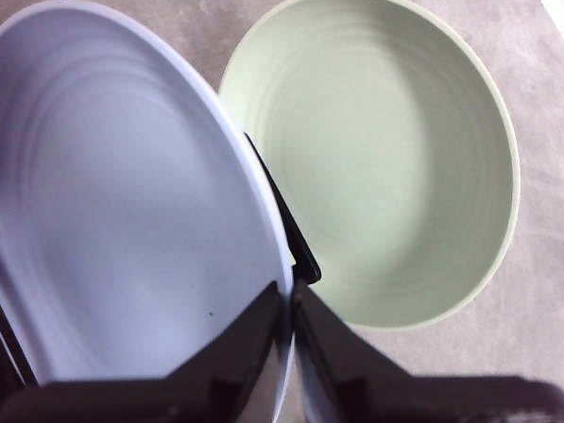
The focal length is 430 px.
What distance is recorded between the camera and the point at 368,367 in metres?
0.081

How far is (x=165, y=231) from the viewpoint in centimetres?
16.2

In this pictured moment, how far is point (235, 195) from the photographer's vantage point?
141 millimetres

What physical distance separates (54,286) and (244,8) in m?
0.305

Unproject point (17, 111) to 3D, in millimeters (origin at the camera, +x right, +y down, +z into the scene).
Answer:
(-108, -41, 177)

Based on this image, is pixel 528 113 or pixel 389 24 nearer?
pixel 389 24

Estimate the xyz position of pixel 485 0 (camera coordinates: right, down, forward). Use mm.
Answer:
(273, -285, 575)

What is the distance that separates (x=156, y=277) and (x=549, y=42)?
683mm

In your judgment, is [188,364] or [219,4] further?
[219,4]

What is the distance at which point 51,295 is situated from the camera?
0.205 meters

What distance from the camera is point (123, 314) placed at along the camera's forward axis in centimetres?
18.3

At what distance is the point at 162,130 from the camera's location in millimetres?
149

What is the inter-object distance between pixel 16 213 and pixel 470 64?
0.220m

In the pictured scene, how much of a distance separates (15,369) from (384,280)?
0.208 metres

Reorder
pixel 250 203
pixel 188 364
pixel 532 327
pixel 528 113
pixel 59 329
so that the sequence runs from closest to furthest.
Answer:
pixel 188 364 < pixel 250 203 < pixel 59 329 < pixel 532 327 < pixel 528 113

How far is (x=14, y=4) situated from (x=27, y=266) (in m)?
0.218

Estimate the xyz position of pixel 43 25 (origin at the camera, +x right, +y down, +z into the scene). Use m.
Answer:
(-0.081, -0.064, 0.147)

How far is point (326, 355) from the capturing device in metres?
0.086

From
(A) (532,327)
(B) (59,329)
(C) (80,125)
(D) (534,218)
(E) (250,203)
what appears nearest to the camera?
(E) (250,203)

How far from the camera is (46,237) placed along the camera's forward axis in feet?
0.642

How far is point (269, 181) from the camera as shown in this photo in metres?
0.273

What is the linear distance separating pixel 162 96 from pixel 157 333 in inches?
3.70

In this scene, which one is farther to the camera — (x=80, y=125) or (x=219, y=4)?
(x=219, y=4)
